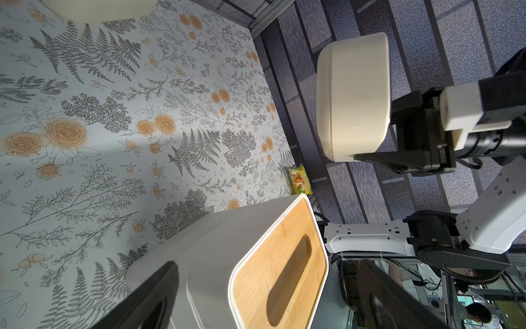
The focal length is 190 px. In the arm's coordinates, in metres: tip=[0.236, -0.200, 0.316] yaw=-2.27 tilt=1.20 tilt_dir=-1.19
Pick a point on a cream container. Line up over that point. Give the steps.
Cream container: at (353, 96)
Where the gripper would land: (106, 270)
Error right in the picture ~ 0.081 m
Error up in the picture ~ 0.146 m
Picture right, in the arm's axes = (cos(yaw), sin(yaw)) = (cos(-2.27), sin(-2.27)) = (-0.644, -0.765)
Picture up, in the arm's axes = (-sin(yaw), cos(yaw)) = (0.765, -0.644)
Move = error right * picture right + error up * picture up = 0.081 * (-0.644, -0.765) + 0.146 * (0.765, -0.644) = (0.060, -0.156) m
New position = tip + move = (0.236, -0.200) + (0.060, -0.156) = (0.296, -0.356) m
Length of the move = sqrt(0.060**2 + (-0.156)**2) = 0.167 m
Lined up before the move (within 0.02 m)? 0.167 >= 0.02, so no
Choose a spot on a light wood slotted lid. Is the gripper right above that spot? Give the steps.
Light wood slotted lid: at (280, 270)
Where the gripper would land: (106, 270)
Error right in the picture ~ 0.098 m
Error up in the picture ~ -0.001 m
Picture right, in the arm's axes = (cos(yaw), sin(yaw)) = (cos(-2.27), sin(-2.27)) = (-0.644, -0.765)
Picture up, in the arm's axes = (-sin(yaw), cos(yaw)) = (0.765, -0.644)
Move = error right * picture right + error up * picture up = 0.098 * (-0.644, -0.765) + (-0.001) * (0.765, -0.644) = (-0.064, -0.074) m
New position = tip + move = (0.236, -0.200) + (-0.064, -0.074) = (0.172, -0.274) m
Length of the move = sqrt((-0.064)**2 + (-0.074)**2) = 0.098 m
Lined up (within 0.02 m)? 0.098 >= 0.02, so no
